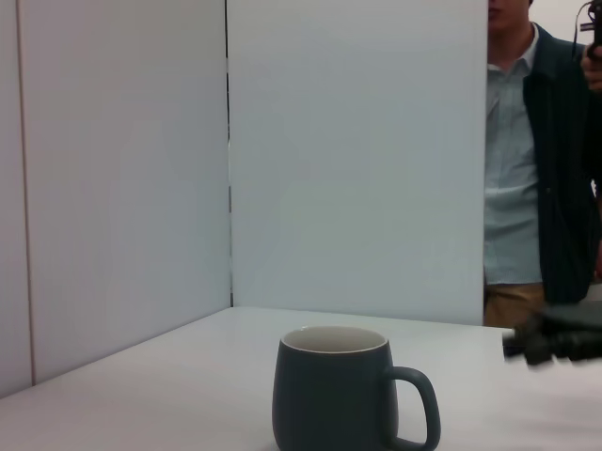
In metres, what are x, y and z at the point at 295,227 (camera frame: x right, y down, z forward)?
(0.002, 0.000, 0.886)

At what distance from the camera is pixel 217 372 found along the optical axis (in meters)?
0.620

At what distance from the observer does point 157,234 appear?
0.754 metres

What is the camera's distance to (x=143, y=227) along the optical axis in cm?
72.7

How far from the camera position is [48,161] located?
58.4cm

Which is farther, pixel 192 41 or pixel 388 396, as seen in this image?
pixel 192 41

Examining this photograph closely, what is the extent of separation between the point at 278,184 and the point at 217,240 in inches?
5.06

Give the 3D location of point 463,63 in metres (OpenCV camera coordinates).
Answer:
(0.226, -0.222, 0.776)

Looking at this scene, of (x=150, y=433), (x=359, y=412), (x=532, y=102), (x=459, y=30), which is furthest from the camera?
(x=532, y=102)

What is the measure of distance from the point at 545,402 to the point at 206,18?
0.659m

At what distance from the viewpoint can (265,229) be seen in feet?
2.974

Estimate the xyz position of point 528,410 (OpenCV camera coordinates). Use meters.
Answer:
(0.203, 0.159, 0.505)

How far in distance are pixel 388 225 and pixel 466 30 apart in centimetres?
28.3

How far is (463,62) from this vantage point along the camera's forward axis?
77.6 cm

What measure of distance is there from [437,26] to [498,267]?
452 mm

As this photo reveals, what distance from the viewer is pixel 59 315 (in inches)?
24.09

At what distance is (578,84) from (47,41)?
0.795 metres

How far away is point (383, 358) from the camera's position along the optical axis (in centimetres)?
39.5

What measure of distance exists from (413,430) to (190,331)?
413mm

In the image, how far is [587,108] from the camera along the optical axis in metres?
0.943

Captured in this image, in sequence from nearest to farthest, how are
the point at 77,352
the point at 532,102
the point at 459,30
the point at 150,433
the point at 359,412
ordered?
the point at 359,412 < the point at 150,433 < the point at 77,352 < the point at 459,30 < the point at 532,102

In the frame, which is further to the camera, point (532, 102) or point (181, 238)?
point (532, 102)

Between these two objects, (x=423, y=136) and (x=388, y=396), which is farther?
(x=423, y=136)
